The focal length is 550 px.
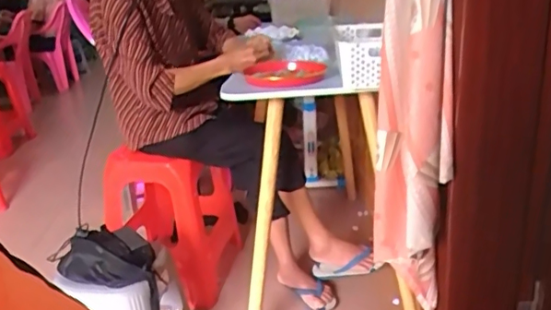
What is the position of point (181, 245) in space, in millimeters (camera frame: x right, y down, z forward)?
(-293, 282, 1700)

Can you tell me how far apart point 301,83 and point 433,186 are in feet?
1.317

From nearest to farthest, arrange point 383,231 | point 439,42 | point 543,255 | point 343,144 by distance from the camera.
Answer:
point 439,42, point 383,231, point 543,255, point 343,144

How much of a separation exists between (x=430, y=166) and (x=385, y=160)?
0.426 feet

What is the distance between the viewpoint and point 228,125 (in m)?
1.629

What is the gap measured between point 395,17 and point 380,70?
12.6cm

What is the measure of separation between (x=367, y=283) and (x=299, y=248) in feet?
0.792

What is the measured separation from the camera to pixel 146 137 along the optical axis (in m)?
1.569

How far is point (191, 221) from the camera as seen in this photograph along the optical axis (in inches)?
65.23

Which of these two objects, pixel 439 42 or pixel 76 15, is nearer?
pixel 439 42

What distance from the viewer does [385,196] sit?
4.268 ft

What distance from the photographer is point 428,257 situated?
133.2cm

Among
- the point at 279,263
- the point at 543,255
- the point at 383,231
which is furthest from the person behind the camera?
the point at 279,263

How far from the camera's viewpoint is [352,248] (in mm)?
1749

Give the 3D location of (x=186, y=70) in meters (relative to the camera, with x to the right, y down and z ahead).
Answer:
(-0.240, -0.228, 1.480)

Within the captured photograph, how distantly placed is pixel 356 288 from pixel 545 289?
543 mm

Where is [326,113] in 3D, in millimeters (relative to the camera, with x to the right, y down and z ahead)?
(240, -193, 2572)

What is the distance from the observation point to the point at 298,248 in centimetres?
180.0

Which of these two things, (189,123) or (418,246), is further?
(189,123)

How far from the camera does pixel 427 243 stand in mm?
1255

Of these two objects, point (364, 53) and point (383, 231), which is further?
point (383, 231)

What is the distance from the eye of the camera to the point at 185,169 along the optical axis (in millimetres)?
1633

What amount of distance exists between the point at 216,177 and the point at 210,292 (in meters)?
0.440
